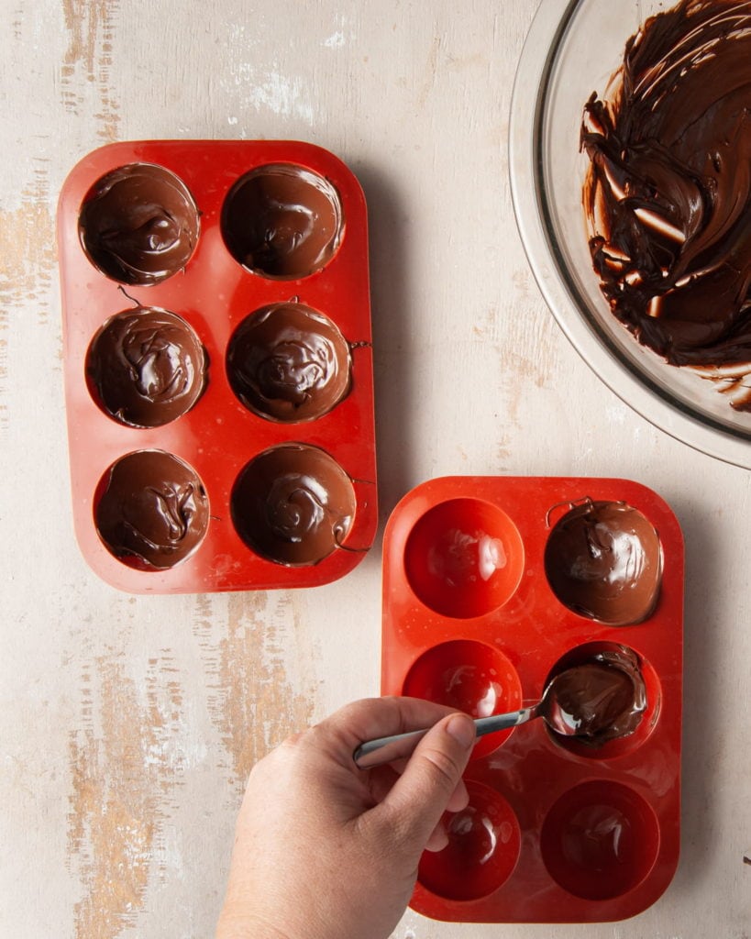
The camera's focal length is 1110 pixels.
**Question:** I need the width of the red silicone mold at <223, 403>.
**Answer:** Looks like 16.1 cm.

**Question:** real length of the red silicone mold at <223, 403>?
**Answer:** Somewhere around 23.7 cm.

